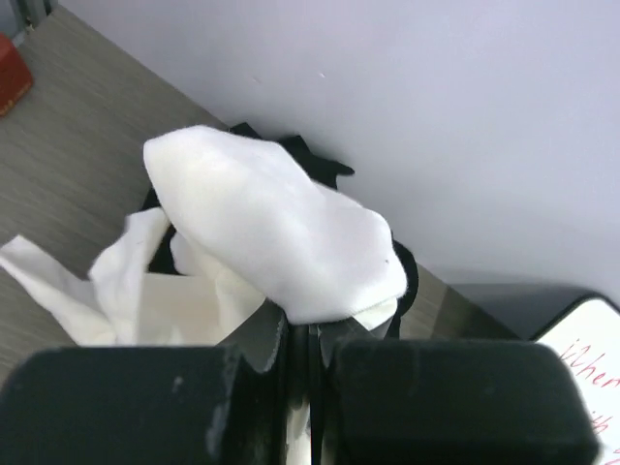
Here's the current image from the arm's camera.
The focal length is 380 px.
> Give me the direct distance from the spot at pixel (340,256) to the spot at pixel (234,117). Answer in centimetres. No need to be exact.
About 35 centimetres apart.
> How far away from the viewer does the spot at pixel (375,85) sit in centimetres? No need to be exact.
Maybe 29 centimetres.
> Please verify whether the lens is less than 26 centimetres from the spot at pixel (398,312).
no
> How far is the spot at pixel (321,263) from where the picture was taken in centimetres? No need to be exact.
Looks like 11 centimetres.
> How far is the spot at pixel (321,263) located from the spot at pixel (487,285) in centimetres? No need to be exact.
Estimated: 48 centimetres.
> Which is nearer in depth, the spot at pixel (435,192) or the spot at pixel (340,256)?
the spot at pixel (340,256)
> Guess how far the spot at pixel (487,285) is from the lens. Answer in centimetres. No need to be exact.
The depth is 52 centimetres.
